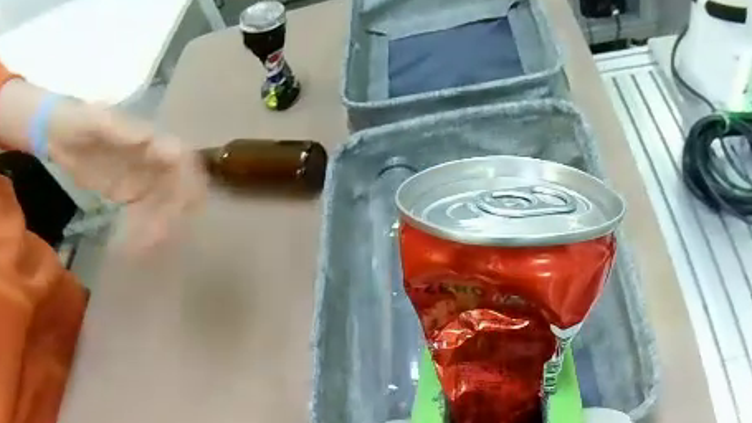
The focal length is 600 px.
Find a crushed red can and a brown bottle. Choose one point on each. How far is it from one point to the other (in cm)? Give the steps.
Crushed red can: at (508, 242), depth ≈ 11.5 cm
Brown bottle: at (261, 166), depth ≈ 61.9 cm
Offset across the image ≈ 17.3 cm
Depth offset = 61.9 - 11.5 = 50.4 cm
Straight-line distance = sqrt(offset across the image^2 + depth offset^2) = sqrt(17.3^2 + 50.4^2) = 53.3 cm
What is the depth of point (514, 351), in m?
0.12
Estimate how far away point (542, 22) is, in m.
0.59
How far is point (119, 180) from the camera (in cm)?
44.2
